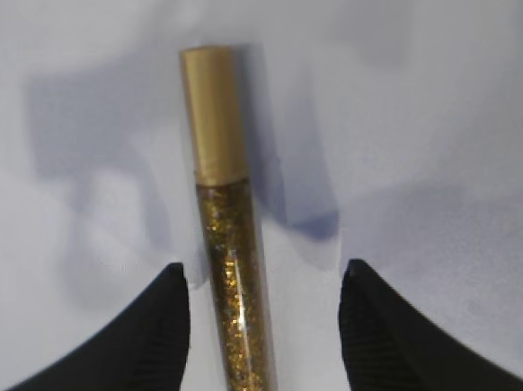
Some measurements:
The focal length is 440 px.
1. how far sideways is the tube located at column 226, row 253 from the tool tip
Around 0.009 metres to the left.
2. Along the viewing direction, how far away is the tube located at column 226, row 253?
The depth is 0.114 metres.
